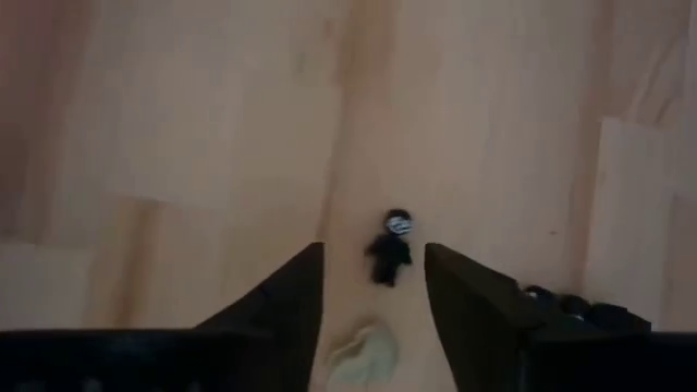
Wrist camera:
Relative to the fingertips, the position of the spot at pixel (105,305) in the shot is lower.
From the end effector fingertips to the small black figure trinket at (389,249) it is 1.9 inches.
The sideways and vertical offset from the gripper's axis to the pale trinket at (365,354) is 0.1 inches left and 2.6 inches down.
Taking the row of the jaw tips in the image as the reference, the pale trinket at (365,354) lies below it.
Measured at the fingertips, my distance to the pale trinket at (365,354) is 2.9 inches.
